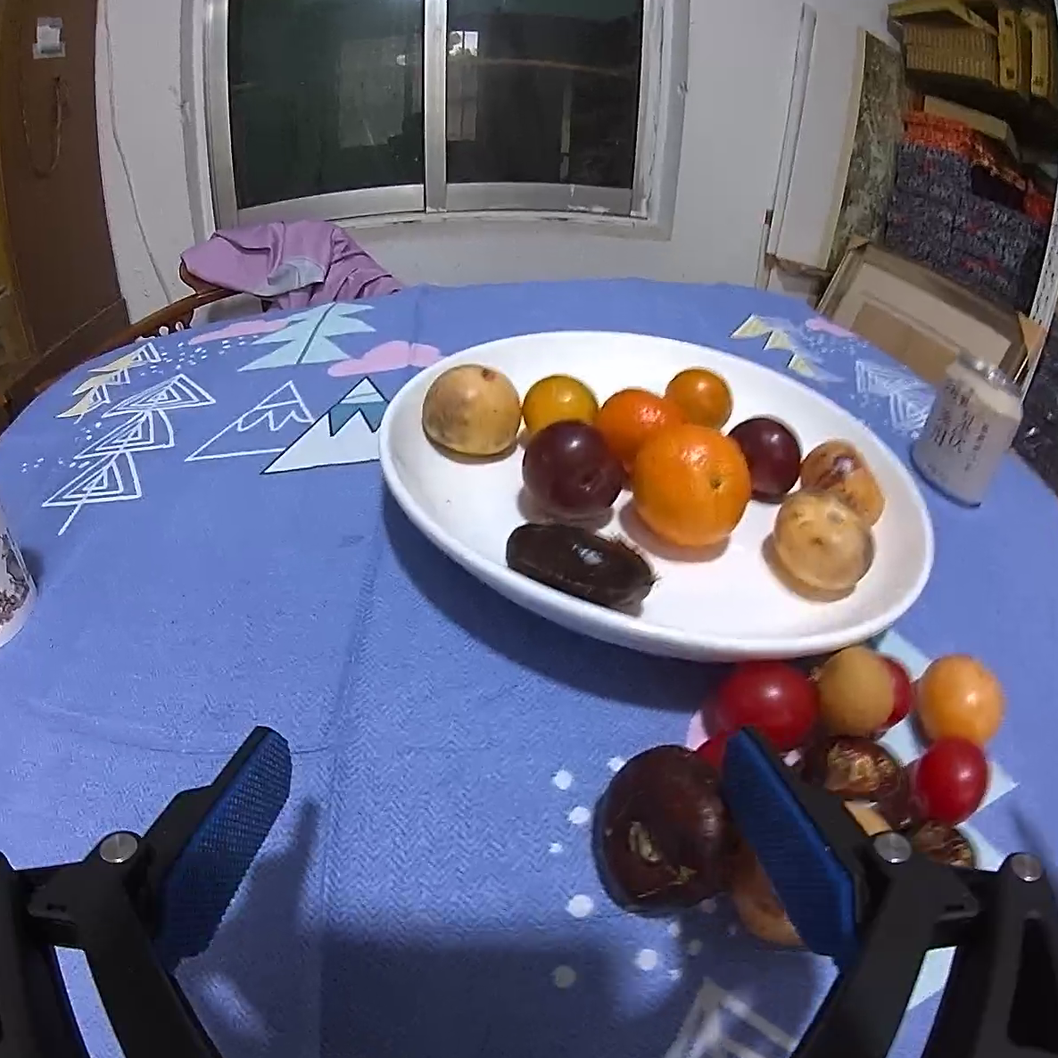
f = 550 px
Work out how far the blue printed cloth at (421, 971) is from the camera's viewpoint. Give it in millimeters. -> The camera is separated from the blue printed cloth at (421, 971) by 112 millimeters.
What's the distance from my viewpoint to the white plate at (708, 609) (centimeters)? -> The white plate at (708, 609) lies at roughly 19.0 centimeters from the camera.
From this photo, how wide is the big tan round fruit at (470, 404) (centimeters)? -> To fit around the big tan round fruit at (470, 404), the fingers should spread 4.5 centimeters.
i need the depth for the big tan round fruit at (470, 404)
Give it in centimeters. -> The camera is separated from the big tan round fruit at (470, 404) by 23.1 centimeters.
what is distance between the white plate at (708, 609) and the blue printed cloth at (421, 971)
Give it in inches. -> A straight line from the white plate at (708, 609) to the blue printed cloth at (421, 971) would be 6.0 inches long.
